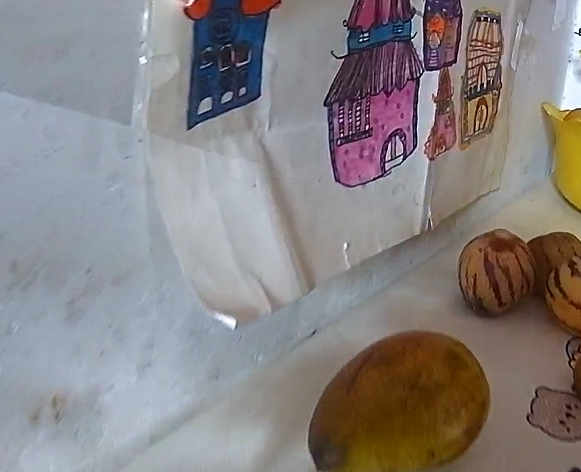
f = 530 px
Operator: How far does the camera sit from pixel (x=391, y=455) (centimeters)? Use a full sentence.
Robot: The distance from the camera to pixel (x=391, y=455) is 15.9 centimeters.
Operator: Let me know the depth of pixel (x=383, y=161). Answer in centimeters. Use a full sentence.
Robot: The distance from the camera to pixel (x=383, y=161) is 27.6 centimeters.
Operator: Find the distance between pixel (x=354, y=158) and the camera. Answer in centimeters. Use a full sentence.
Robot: In this image, the depth of pixel (x=354, y=158) is roughly 25.7 centimeters.
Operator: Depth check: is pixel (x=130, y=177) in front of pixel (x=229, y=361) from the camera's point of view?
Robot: yes
